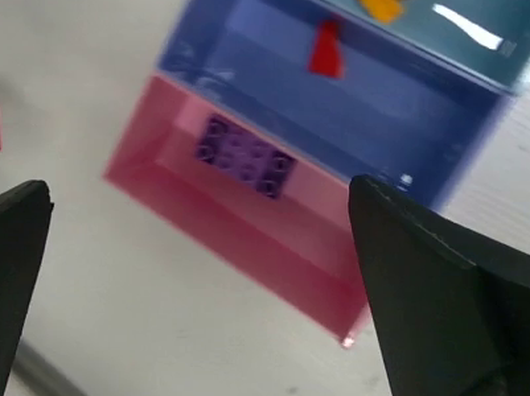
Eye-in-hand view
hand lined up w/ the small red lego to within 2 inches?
nope

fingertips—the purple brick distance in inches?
7 inches from the fingertips.

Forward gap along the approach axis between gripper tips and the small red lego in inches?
6 inches in the pointing direction.

